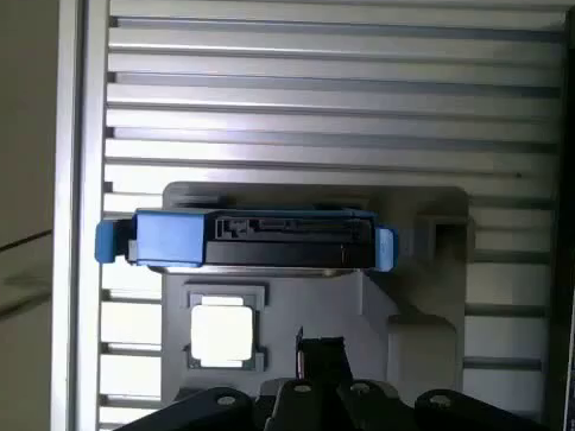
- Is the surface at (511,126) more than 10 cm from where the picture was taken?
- yes
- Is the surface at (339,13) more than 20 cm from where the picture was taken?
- yes
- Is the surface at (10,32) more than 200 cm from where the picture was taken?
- no
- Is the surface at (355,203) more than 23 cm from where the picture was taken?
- yes
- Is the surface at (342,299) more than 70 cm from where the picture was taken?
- no
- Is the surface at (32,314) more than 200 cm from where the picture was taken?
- no
